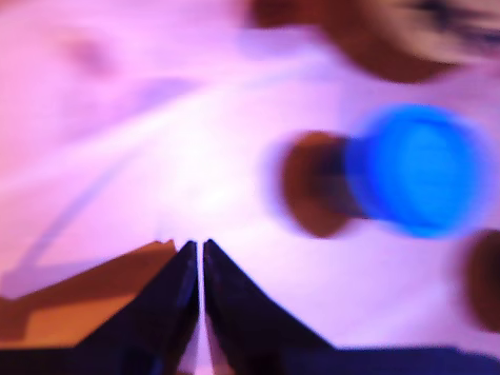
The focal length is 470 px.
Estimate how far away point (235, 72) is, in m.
0.17
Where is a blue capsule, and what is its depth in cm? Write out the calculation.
Position in the image: (414, 169)
Edges: (378, 120), (458, 226)
Size in the image = sqrt((458 - 378)**2 + (226 - 120)**2) = 133 px
True size ~ 3.7 cm
Depth = focal length * true size / size in the image = 470 * 3.7 / 133 = 13.1 cm
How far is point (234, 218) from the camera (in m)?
0.16
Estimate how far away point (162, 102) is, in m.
0.16
